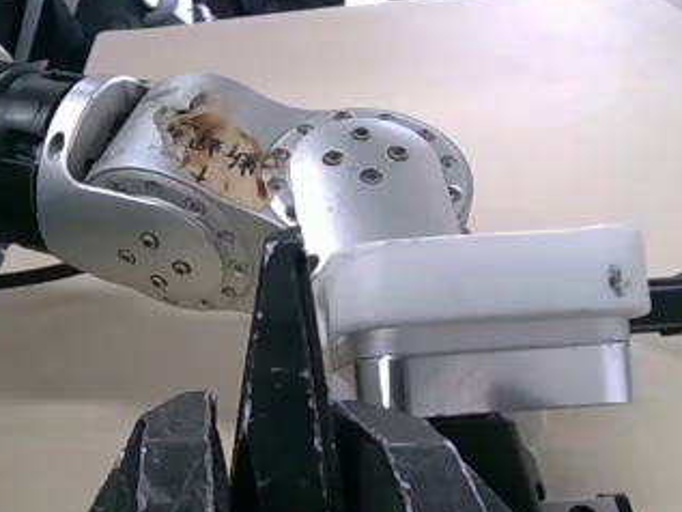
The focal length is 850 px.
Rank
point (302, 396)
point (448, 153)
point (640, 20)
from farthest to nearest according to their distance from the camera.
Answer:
1. point (640, 20)
2. point (448, 153)
3. point (302, 396)

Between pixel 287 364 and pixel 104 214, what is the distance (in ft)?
0.511

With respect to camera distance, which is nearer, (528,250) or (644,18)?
(528,250)

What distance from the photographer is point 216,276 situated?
23.5cm

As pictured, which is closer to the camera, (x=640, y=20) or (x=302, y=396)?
(x=302, y=396)

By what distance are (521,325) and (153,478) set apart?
7.9cm

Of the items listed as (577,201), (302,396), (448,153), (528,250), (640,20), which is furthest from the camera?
(640,20)

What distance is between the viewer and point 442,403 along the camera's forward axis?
137 mm

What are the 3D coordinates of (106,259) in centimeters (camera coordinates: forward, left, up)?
(24.1, 6.9, -0.1)

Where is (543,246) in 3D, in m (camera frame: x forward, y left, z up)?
(0.136, -0.031, 0.001)

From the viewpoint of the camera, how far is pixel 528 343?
5.35 inches

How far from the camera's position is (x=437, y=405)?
0.137 m

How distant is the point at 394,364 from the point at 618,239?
1.54 inches

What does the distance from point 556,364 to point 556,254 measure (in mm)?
17

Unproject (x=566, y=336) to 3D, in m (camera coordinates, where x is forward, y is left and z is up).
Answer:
(0.136, -0.034, -0.013)

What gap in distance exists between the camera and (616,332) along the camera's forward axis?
137 millimetres

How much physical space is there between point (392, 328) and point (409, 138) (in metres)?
0.098

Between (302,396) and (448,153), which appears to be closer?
(302,396)

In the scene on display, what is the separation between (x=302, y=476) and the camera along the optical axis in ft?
0.258

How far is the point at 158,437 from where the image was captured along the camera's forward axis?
2.95 inches

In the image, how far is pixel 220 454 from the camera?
0.075 metres

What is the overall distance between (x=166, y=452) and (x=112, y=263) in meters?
0.177

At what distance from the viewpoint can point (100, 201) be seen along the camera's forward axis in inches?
8.97
